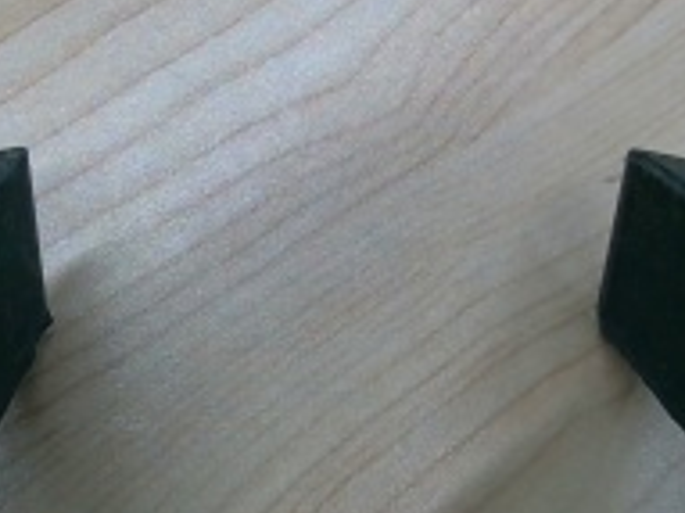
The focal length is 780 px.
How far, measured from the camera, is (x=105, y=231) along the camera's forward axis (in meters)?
0.102

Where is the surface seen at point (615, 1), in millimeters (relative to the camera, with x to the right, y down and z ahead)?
(43, -40, 125)

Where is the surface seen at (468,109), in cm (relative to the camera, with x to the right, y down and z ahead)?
(1.8, -2.2, 11.5)

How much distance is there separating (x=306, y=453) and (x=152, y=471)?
18 mm

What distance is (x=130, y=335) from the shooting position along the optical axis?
9.7 cm

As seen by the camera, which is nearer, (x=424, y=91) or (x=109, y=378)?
(x=109, y=378)

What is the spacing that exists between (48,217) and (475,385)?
0.060 meters

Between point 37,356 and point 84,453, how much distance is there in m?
0.014

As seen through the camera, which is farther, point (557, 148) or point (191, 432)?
point (557, 148)

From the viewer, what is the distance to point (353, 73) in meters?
0.115

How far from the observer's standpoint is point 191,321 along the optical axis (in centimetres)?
9.9

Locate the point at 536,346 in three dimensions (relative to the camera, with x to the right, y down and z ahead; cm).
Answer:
(2.4, 1.1, 10.2)

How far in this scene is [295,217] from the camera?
106 mm

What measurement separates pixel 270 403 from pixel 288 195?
29 mm

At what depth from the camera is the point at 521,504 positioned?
95 millimetres

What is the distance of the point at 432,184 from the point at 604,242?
24 mm

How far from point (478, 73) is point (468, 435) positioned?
0.054 metres

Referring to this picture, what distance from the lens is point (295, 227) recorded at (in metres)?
0.105

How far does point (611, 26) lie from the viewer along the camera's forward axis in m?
0.123

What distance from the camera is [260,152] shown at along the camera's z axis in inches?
4.28
